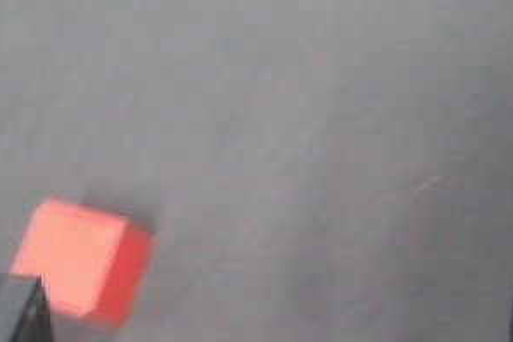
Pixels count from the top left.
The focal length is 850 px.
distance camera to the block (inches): 12.1
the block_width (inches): 1.8
